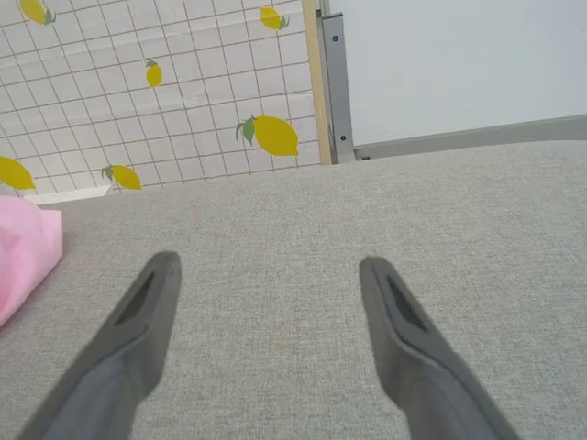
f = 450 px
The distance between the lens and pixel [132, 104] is 787 millimeters.
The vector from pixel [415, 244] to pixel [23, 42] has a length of 768 millimeters.
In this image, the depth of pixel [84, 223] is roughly 348 millimeters.
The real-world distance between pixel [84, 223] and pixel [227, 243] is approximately 133 millimeters.
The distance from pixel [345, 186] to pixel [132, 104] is 572 millimeters.
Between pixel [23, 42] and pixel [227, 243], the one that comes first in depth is pixel [227, 243].
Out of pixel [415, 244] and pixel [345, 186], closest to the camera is pixel [415, 244].
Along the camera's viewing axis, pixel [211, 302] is 248 millimeters out.
